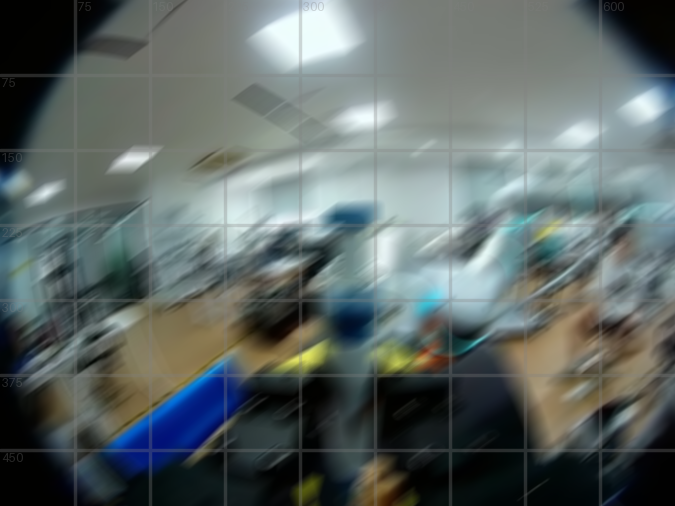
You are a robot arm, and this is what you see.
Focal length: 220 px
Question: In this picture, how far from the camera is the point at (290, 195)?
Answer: 5.70 m

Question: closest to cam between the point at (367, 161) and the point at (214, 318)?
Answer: The point at (214, 318)

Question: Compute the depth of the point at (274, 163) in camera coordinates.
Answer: 4.09 m

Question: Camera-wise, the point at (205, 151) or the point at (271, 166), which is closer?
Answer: The point at (205, 151)

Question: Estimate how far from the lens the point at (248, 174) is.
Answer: 4.49 m

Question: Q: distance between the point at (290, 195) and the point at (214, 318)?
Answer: 3.96 m

